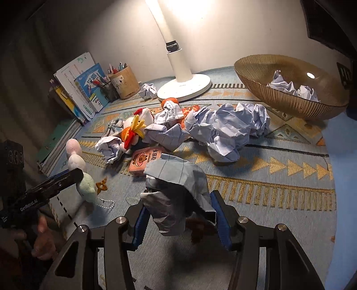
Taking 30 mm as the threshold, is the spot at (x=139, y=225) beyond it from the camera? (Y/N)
Y
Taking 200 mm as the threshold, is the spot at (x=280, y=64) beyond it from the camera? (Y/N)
Y
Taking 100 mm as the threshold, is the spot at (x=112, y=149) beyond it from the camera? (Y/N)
Y
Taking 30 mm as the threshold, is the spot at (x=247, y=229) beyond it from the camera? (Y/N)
Y
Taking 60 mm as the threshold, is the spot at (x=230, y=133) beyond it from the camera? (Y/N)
Y
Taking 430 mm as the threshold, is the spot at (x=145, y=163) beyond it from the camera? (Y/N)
N
